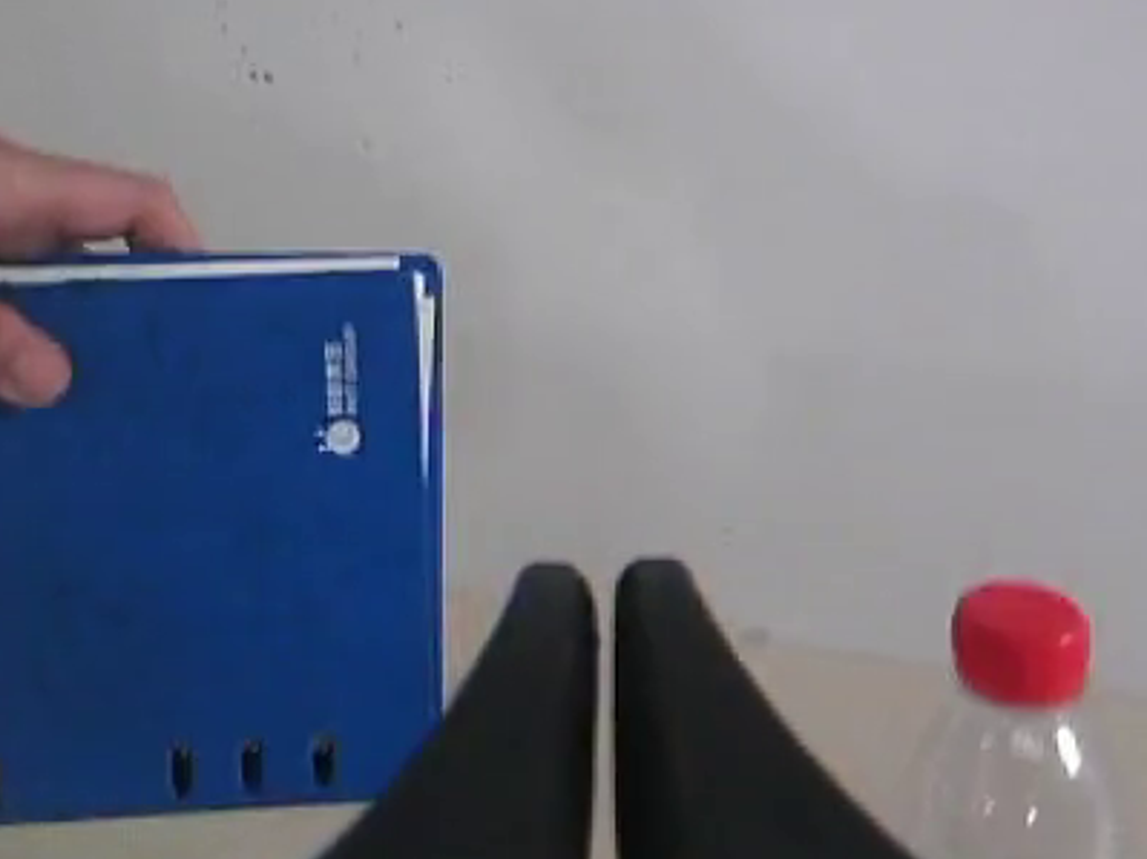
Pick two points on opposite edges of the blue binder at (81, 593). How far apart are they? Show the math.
Real size ≈ 13.7 cm
Opposite edges: (81, 259), (81, 817)
Size in the image = 817 − 259 = 558 px
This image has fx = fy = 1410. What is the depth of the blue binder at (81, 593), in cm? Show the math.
Depth = focal length × real size ÷ size in the image = 1410 × 13.7 ÷ 558 = 34.6 cm
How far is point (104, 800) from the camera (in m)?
0.351
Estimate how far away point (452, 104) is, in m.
0.747
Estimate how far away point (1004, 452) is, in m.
0.697
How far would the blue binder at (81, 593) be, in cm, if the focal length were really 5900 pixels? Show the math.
Depth = focal length × real size ÷ size in the image = 5900 × 13.7 ÷ 558 = 144.9 cm
